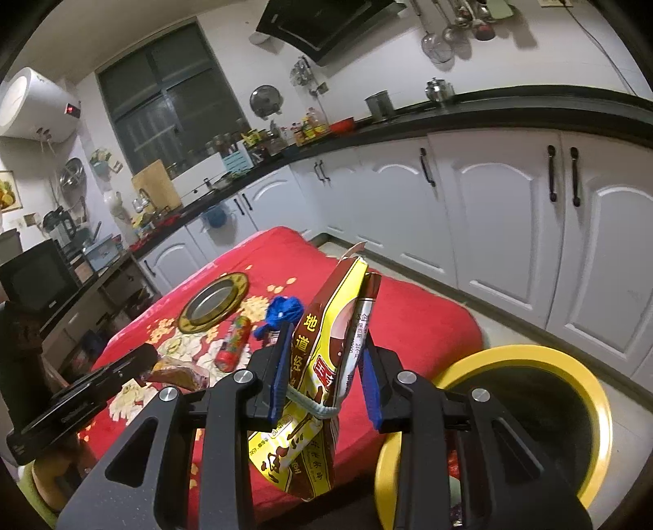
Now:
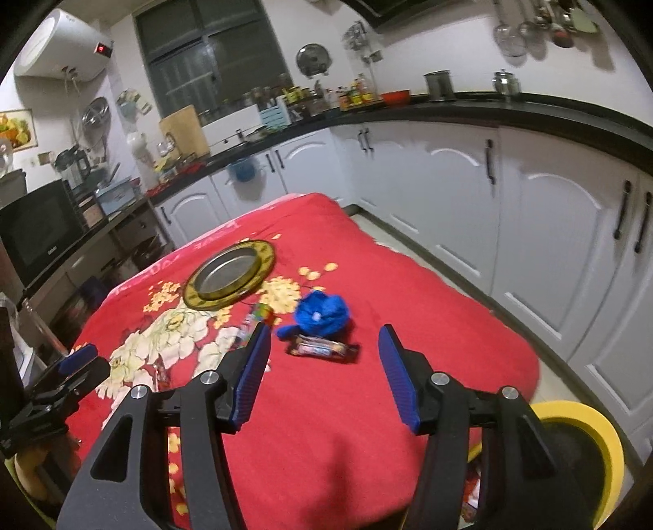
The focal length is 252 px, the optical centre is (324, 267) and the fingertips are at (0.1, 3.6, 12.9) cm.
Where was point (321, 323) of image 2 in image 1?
[283, 318]
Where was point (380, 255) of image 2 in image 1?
[330, 264]
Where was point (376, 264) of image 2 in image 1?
[326, 271]
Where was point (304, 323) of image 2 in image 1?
[271, 321]
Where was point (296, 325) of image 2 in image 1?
[266, 324]
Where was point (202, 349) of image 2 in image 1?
[198, 360]
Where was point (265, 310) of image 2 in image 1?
[243, 320]
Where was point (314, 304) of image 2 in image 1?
[278, 307]
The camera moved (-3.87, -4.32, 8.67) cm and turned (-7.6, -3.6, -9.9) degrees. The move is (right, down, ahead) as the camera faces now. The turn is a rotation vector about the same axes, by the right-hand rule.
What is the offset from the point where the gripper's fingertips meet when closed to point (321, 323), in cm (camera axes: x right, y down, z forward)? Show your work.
Same point in image 1: (283, 318)
Lens distortion: small
Without the rotation = (283, 318) rotated by (7.6, 3.6, 9.9) degrees = (294, 278)
Shift in y = 278 − 323 = -45 px
Pixels from centre = 278 − 267 = 11 px
Depth = (focal length × move down − pixels from centre × move ahead) / shift = (252 × (-4.32) − 11 × 8.67) / (-45) = (-1088.64 − 95.37) / (-45) = -1184.01 / (-45) = 26.3 cm
Right of the camera = (x − centre x) × depth / focal length = (321 − 324) × 26.3 / 252 = -0.3 cm
Down from the camera = (y − centre y) × depth / focal length = (323 − 267) × 26.3 / 252 = 5.8 cm
From the fingertips = (right, down, depth) − fingertips = (-0.3, 5.8, 26.3) − (0.1, 3.6, 12.9) = (-0.4, 2.2, 13.4) cm
Between the fingers? no
